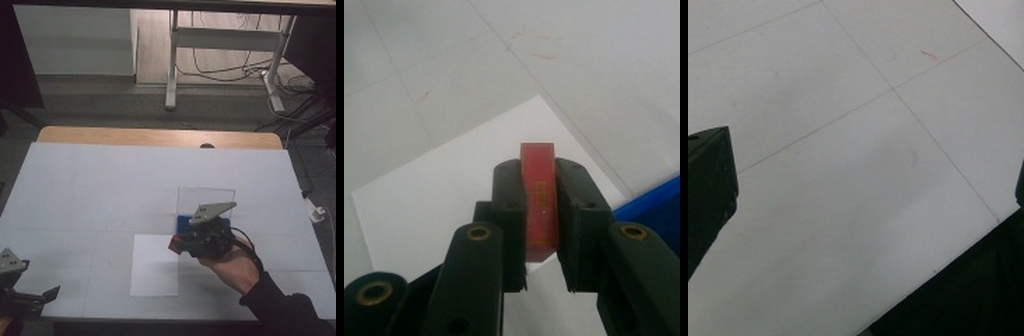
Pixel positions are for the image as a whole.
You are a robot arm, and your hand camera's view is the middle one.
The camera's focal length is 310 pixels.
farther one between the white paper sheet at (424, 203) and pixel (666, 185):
white paper sheet at (424, 203)
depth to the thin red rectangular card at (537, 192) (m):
0.09
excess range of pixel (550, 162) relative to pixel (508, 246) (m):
0.02
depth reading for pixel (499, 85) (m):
0.24
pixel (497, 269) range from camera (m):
0.06
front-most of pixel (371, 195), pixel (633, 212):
pixel (633, 212)
